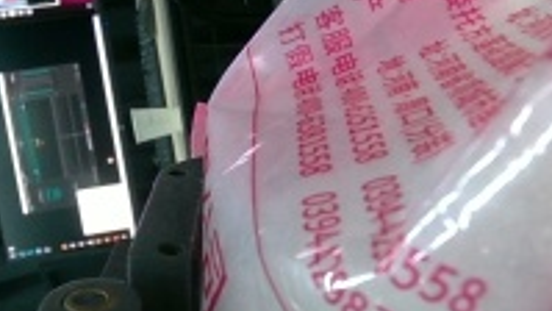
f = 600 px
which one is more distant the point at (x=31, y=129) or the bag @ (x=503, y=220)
the point at (x=31, y=129)

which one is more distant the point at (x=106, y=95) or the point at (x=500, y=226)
the point at (x=106, y=95)

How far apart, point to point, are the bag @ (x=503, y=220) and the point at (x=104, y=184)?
approximately 1.94 m

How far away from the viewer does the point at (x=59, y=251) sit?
approximately 1.92 m

